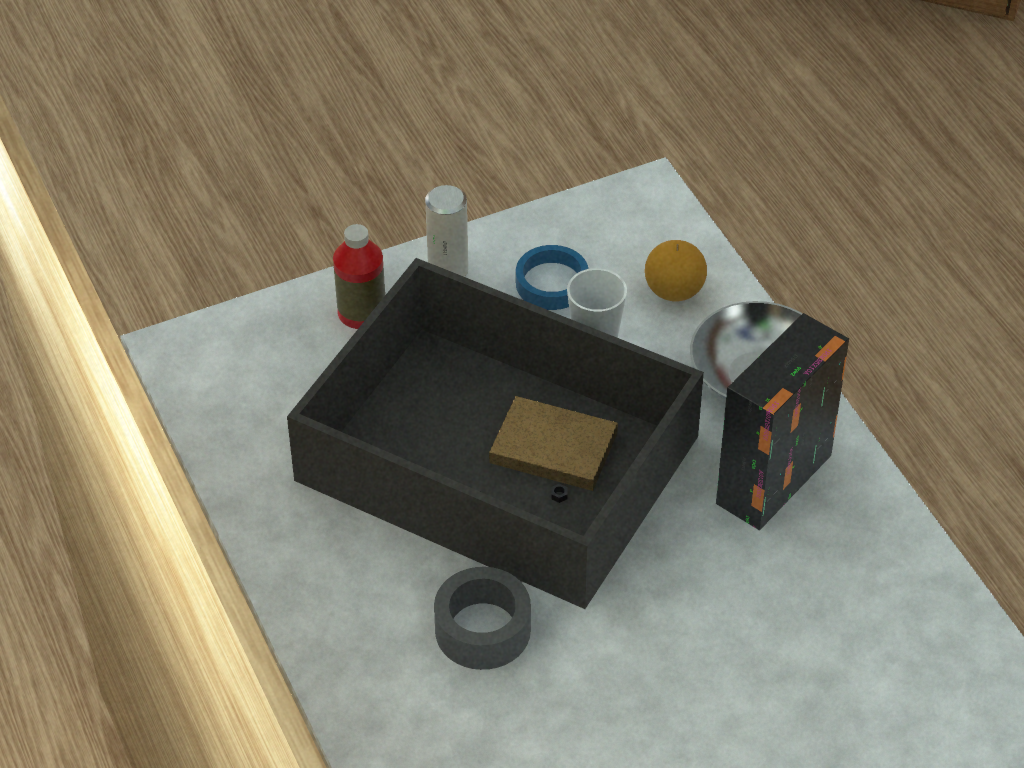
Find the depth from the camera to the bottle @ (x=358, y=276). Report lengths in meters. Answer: ~2.96 m
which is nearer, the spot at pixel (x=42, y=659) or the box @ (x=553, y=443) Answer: The box @ (x=553, y=443)
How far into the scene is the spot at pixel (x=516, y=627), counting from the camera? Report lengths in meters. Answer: ~2.66 m
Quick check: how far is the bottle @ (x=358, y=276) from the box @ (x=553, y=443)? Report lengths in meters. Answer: ~0.33 m
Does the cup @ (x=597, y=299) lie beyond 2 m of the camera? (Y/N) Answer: Y
